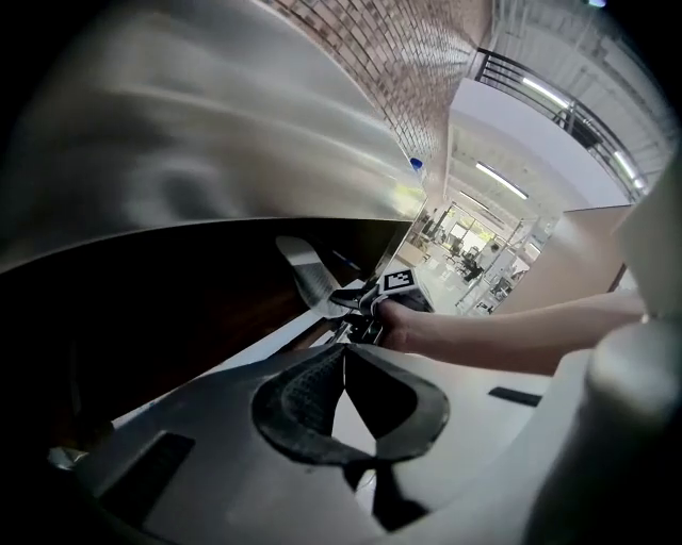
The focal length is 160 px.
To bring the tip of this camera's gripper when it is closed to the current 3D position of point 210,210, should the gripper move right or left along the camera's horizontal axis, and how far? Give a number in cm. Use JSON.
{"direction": "left", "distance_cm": 5.1}

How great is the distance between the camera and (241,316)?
0.253m

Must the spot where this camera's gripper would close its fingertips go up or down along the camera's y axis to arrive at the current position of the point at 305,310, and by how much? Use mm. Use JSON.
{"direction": "down", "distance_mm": 33}

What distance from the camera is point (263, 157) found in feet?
0.149

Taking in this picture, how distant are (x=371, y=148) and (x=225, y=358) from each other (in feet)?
0.986

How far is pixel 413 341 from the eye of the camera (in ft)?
0.721

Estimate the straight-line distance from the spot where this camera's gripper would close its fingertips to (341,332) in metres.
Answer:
0.655

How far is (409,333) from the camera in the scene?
222 mm

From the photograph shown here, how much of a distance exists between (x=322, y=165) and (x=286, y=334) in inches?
11.28

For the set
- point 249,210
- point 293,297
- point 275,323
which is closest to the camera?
point 249,210

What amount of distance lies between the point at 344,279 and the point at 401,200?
0.316m

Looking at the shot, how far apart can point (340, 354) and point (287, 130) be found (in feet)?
0.385

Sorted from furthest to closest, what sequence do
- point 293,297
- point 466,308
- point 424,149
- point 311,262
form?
point 466,308
point 424,149
point 311,262
point 293,297

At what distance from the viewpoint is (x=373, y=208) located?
14.9cm

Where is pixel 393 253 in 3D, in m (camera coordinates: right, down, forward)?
(0.162, -0.050, 0.495)

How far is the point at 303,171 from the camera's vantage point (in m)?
0.063

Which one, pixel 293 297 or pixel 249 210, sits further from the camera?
pixel 293 297

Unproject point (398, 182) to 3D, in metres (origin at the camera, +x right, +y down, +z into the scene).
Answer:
(0.062, -0.097, 0.162)

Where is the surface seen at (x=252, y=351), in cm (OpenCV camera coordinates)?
(-14.3, 13.1, 21.8)

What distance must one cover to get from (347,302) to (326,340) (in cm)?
40.9

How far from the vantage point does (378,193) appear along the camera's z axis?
0.138 metres

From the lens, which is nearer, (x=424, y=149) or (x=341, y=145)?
(x=341, y=145)

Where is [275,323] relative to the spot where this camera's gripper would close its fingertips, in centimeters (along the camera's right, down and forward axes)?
(-13.2, 4.6, 16.6)

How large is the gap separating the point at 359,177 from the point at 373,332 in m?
0.236

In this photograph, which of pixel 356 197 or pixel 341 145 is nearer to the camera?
pixel 341 145

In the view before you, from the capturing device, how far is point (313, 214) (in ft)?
0.285

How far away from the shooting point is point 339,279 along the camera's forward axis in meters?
0.477
